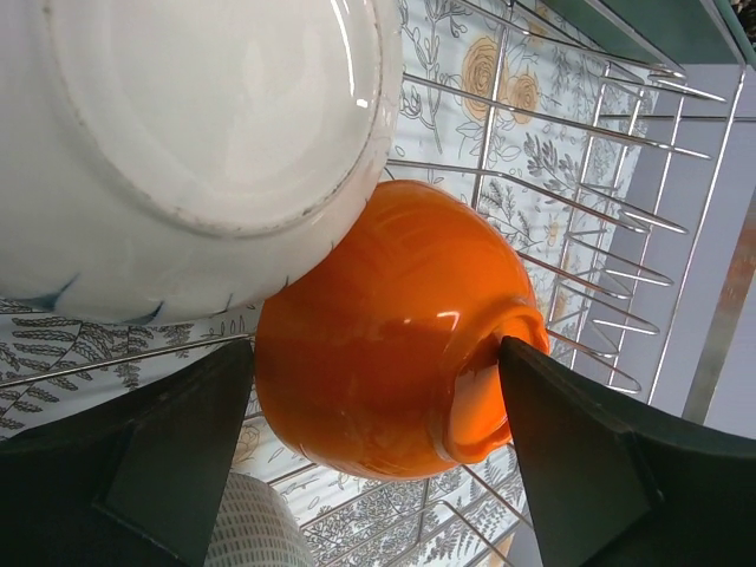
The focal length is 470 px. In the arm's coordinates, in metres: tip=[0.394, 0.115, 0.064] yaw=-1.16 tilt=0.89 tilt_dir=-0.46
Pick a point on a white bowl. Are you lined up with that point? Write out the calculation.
White bowl: pixel (195, 144)
Going straight down, the gripper lands at: (374, 348)
Error right in the image ~ -0.062 m
Error up in the image ~ 0.066 m
Image right, in the arm's axes = (cos(yaw), sin(yaw)) = (cos(-1.16), sin(-1.16)) = (0.399, -0.917)
Image up, in the arm's axes = (-sin(yaw), cos(yaw)) = (0.917, 0.399)
Move = error right * image right + error up * image up = -0.062 * (0.399, -0.917) + 0.066 * (0.917, 0.399) = (0.036, 0.083) m
Target = tip + move = (0.394, 0.115) + (0.036, 0.083) = (0.430, 0.198) m
Distance to move = sqrt(0.036**2 + 0.083**2) = 0.090 m
Lined up (within 0.02 m)? 0.090 >= 0.02, so no
